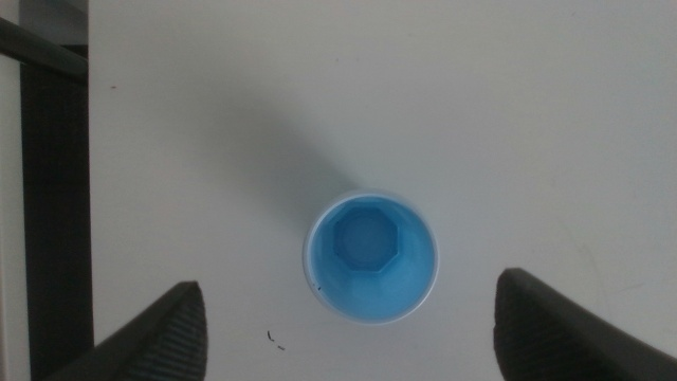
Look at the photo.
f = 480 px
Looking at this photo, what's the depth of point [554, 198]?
around 12.7 inches
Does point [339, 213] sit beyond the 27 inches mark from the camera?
no
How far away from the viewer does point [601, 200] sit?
around 12.7 inches
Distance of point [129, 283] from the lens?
around 12.7 inches
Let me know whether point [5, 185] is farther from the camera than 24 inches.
no
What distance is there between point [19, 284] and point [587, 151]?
around 15.7 inches
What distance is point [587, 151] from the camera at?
around 12.8 inches
